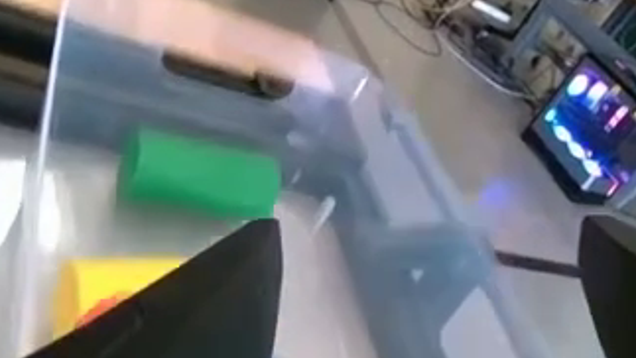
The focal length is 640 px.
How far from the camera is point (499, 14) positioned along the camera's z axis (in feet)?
12.50

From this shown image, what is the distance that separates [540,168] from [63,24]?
9.391 feet

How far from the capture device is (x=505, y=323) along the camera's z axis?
0.20m

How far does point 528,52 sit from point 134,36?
3714 millimetres

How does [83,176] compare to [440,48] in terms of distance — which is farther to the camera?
[440,48]

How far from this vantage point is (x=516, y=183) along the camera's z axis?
8.511 feet

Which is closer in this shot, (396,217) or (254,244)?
(254,244)

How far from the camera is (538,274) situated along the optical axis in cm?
212.2

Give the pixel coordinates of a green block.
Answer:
[199, 172]

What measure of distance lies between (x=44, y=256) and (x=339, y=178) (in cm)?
12.7

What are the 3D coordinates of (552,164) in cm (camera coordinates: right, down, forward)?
(110.7, -7.1, 291.3)

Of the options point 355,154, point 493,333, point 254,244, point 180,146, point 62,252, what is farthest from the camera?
point 355,154

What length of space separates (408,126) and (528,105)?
341.8 cm

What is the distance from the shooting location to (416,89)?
2.86 metres

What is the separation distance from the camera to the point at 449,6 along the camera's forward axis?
12.417 ft

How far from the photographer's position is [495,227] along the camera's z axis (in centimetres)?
224.1

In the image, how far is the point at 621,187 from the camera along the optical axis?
2.81 meters

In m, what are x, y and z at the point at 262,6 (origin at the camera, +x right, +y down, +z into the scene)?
(-0.232, -0.745, 2.731)
